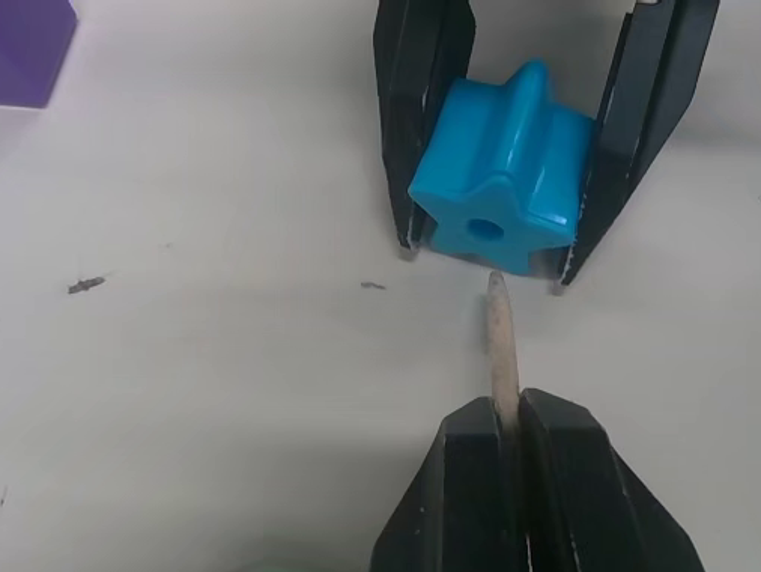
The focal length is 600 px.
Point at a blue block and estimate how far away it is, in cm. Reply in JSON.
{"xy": [504, 166], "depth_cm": 10.4}
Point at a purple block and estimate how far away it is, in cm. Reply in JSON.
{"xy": [18, 54], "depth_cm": 12.9}
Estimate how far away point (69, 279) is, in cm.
12.7
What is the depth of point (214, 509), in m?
0.11
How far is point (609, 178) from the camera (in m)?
0.11
